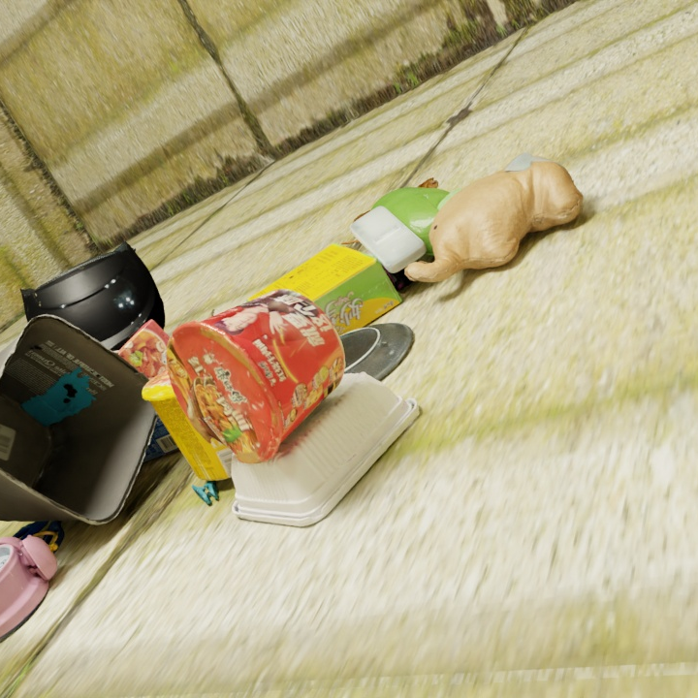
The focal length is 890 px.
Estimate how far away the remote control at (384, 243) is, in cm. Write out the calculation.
Edges: (363, 214), (412, 262)
True size parallel to the image plane ≈ 8.8 cm
Size in the image = √((412 − 363)² + (262 − 214)²) = 69 px
Distance = focal length × true size / size in the image = 890 × 8.8 / 69 = 113.5 cm
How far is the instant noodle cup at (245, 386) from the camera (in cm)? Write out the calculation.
Edges: (309, 300), (194, 427)
True size parallel to the image plane ≈ 15.2 cm
Size in the image = √((309 − 194)² + (427 − 300)²) = 171 px
Distance = focal length × true size / size in the image = 890 × 15.2 / 171 = 79.1 cm
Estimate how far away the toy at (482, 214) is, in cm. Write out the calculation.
Edges: (406, 276), (567, 172)
True size parallel to the image plane ≈ 22.8 cm
Size in the image = √((567 − 406)² + (276 − 172)²) = 192 px
Distance = focal length × true size / size in the image = 890 × 22.8 / 192 = 105.7 cm
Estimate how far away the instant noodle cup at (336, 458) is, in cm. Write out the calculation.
Edges: (240, 518), (402, 397)
True size parallel to the image plane ≈ 19.0 cm
Size in the image = √((402 − 240)² + (518 − 397)²) = 202 px
Distance = focal length × true size / size in the image = 890 × 19.0 / 202 = 83.7 cm
